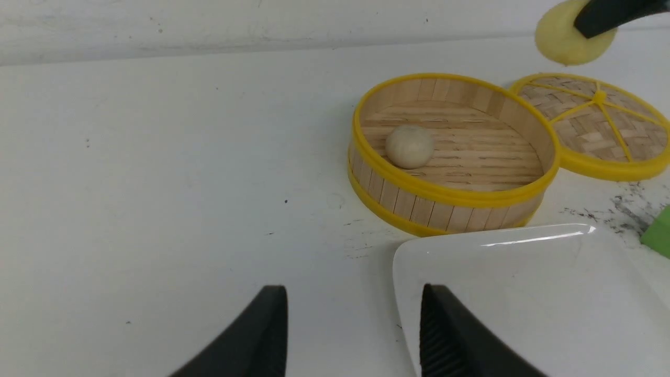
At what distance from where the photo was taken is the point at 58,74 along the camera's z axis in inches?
25.27

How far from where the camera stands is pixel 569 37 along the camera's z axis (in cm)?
41.0

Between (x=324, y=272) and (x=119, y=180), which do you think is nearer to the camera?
(x=324, y=272)

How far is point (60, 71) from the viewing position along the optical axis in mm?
646

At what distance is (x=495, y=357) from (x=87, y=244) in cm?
45.0

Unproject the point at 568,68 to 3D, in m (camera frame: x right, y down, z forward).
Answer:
(0.370, -0.202, 0.764)

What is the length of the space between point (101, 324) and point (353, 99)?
0.42 meters

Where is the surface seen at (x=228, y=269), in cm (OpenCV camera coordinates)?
(-10.2, 7.0, 43.9)

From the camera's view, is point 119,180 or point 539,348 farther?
point 119,180

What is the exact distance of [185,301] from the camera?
16.25 inches

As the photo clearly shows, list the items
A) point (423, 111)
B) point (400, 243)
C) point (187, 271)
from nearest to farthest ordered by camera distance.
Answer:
point (187, 271)
point (400, 243)
point (423, 111)

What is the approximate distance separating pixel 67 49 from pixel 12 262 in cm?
37.2

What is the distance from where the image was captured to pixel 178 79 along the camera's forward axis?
2.153 ft

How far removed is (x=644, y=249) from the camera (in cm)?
50.0

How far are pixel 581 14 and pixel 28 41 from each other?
680mm

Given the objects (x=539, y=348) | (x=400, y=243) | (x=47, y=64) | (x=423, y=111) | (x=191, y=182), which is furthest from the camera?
(x=47, y=64)

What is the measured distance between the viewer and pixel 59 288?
412mm

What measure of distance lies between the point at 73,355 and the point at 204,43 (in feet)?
1.62

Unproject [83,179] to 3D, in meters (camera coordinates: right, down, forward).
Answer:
(-0.271, -0.015, 0.506)

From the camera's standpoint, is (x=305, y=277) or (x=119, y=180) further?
(x=119, y=180)

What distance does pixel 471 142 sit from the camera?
0.56m

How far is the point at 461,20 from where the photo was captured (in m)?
0.79

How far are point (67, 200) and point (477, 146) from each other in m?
0.45
